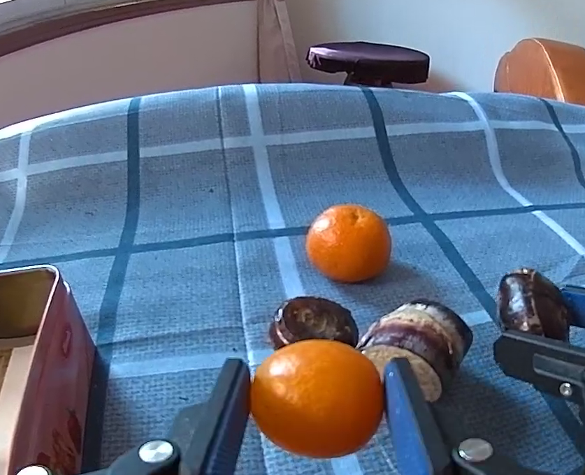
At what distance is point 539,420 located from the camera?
0.509 ft

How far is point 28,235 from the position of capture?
0.932 feet

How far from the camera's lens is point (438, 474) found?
66 millimetres

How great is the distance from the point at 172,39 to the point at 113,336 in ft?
5.488

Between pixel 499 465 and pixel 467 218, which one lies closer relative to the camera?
pixel 499 465

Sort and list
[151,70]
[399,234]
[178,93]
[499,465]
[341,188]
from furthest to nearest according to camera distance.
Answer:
[151,70], [178,93], [341,188], [399,234], [499,465]

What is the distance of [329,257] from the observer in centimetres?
23.2

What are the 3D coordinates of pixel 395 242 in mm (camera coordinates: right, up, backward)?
(68, -3, -274)

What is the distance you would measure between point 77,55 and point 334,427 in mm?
1413

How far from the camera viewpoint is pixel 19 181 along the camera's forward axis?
312 millimetres

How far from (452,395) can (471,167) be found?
243 mm

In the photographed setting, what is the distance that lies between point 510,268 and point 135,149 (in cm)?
29.8

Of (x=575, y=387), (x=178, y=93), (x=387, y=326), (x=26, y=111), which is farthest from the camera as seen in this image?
(x=26, y=111)

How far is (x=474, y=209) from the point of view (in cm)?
31.2

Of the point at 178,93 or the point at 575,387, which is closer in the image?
the point at 575,387

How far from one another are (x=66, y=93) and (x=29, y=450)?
4.368ft

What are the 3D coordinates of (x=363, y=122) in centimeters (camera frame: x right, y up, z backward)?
(6.1, 10.0, -35.8)

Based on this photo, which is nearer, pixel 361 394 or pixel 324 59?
pixel 361 394

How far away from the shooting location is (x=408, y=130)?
358mm

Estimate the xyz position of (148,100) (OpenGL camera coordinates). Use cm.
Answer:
(-13.0, 12.4, -35.5)

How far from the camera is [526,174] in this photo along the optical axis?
35.8cm

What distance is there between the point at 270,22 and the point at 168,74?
2.734 ft

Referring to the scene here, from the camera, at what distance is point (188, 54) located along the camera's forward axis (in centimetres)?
170.3
